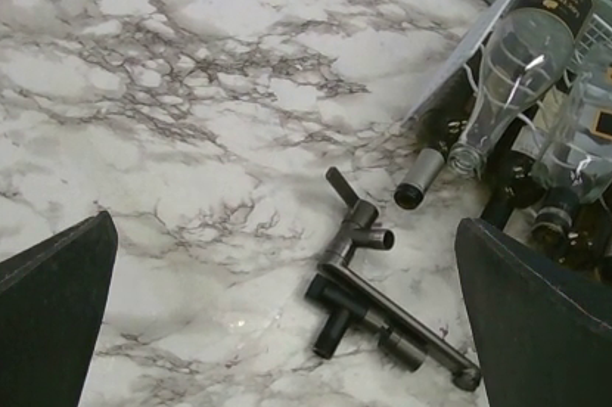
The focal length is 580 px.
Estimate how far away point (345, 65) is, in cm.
69.9
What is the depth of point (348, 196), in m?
0.58
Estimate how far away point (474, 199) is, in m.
0.68
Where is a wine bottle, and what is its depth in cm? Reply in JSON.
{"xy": [440, 129], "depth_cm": 62.2}
